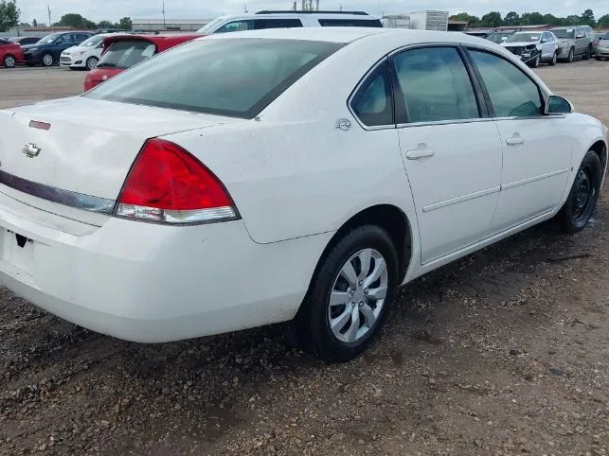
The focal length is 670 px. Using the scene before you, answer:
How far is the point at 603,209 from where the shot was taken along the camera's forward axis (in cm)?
650

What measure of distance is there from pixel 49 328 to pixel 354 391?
174 centimetres

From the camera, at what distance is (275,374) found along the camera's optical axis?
3.33 metres

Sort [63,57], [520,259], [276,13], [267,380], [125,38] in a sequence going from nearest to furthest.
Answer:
[267,380] → [520,259] → [125,38] → [276,13] → [63,57]

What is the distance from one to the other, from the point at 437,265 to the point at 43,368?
88.2 inches

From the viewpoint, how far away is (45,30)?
73.8 meters

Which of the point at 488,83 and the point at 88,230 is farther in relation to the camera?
the point at 488,83

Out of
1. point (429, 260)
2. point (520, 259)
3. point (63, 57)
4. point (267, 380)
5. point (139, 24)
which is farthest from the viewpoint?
point (139, 24)

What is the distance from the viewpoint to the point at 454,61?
414 centimetres

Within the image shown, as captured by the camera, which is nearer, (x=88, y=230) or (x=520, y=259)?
(x=88, y=230)

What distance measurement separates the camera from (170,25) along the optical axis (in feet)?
200

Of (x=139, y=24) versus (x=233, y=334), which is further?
(x=139, y=24)

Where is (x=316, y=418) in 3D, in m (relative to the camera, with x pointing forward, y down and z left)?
(2.98, 0.85, -0.05)

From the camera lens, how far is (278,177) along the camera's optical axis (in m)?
2.83

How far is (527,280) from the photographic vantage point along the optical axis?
15.3ft

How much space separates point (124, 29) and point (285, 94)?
2662 inches

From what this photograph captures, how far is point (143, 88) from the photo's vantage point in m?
3.61

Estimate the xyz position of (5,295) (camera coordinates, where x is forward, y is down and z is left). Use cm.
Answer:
(407, 42, 186)

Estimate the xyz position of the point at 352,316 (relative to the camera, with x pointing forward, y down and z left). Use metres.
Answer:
(3.41, 0.45, -0.24)

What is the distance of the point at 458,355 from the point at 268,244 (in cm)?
139

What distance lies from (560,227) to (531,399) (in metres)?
2.72

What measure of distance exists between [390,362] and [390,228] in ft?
2.32

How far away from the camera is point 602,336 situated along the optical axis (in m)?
3.85
